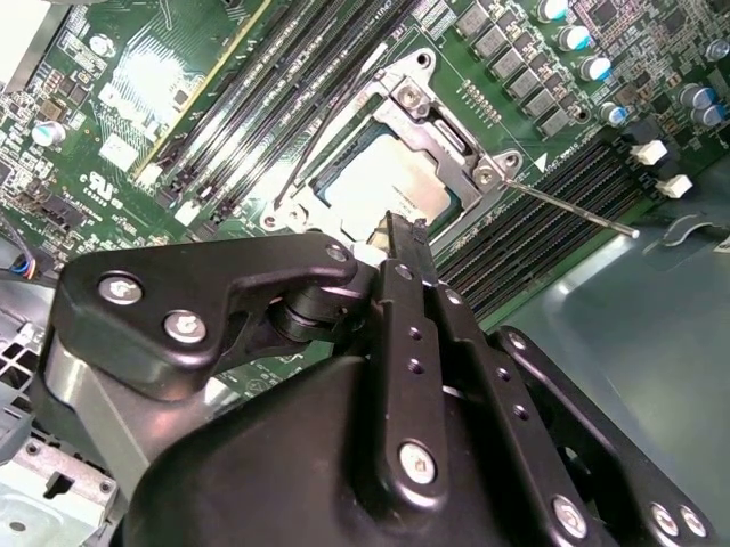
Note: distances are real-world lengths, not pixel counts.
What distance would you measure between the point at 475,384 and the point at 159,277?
0.209 feet

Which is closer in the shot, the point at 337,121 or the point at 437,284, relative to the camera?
the point at 437,284

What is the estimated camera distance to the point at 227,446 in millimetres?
62

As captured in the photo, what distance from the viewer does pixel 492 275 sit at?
21.6 cm

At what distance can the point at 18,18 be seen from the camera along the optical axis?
0.16 metres

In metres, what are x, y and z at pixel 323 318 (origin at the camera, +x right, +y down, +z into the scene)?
(-0.010, 0.012, 0.113)

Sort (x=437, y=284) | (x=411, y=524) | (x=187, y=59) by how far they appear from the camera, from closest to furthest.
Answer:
1. (x=411, y=524)
2. (x=437, y=284)
3. (x=187, y=59)

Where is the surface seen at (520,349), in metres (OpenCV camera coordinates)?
(0.040, 0.020, 0.115)

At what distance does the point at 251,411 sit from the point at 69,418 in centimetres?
3.3

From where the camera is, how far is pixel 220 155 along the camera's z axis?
18.9cm

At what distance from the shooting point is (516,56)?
166 millimetres

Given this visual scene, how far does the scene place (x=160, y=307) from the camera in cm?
7.3

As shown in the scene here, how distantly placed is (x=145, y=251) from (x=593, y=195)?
184 millimetres

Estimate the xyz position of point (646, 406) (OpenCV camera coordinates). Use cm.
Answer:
(9.6, 4.6, 15.1)

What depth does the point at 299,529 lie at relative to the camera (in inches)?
2.22

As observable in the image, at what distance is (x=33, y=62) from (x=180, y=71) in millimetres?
55

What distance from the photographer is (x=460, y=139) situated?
18.5cm

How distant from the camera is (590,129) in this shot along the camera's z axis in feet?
0.61

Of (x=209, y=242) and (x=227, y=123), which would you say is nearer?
(x=209, y=242)

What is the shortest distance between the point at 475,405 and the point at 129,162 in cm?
17.8

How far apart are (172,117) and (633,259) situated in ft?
0.68

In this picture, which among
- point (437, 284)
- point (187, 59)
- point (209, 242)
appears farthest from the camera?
point (187, 59)

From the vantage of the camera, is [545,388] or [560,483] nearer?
[560,483]
